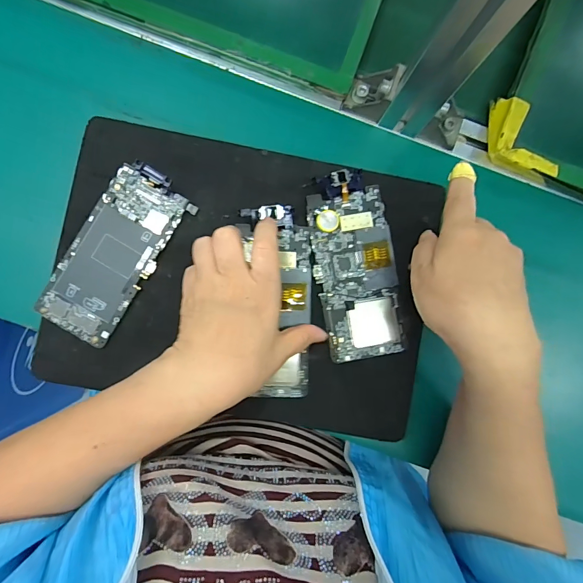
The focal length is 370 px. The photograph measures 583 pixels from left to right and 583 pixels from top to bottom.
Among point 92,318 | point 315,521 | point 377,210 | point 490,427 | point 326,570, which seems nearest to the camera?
point 326,570

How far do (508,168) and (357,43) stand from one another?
0.191m

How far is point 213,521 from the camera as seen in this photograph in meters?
0.232

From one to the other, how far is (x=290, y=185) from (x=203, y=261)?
11.9 centimetres

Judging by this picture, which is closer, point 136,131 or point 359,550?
point 359,550

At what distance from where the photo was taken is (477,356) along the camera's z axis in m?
0.263

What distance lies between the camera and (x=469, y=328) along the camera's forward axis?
265mm

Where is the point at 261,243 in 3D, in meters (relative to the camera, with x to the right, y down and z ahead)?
(-0.024, -0.037, 0.288)

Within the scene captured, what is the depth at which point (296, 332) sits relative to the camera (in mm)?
322

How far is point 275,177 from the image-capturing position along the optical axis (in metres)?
0.356

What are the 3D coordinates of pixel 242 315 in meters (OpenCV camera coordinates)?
(-0.038, 0.018, 0.277)

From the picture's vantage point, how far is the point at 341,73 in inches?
14.48

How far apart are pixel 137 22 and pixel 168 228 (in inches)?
7.89

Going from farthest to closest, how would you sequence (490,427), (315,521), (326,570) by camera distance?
(490,427) → (315,521) → (326,570)

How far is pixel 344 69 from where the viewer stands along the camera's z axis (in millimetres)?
368

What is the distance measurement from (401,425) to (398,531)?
0.393 feet

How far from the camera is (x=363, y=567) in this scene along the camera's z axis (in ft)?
0.716

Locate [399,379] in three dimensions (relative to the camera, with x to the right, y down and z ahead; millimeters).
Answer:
(101, 84, 359)

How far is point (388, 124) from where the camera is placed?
1.222ft

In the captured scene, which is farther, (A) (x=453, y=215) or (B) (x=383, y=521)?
(A) (x=453, y=215)

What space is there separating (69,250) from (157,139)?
0.131 meters

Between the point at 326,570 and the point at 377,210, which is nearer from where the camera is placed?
the point at 326,570

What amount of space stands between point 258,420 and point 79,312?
19.7 cm
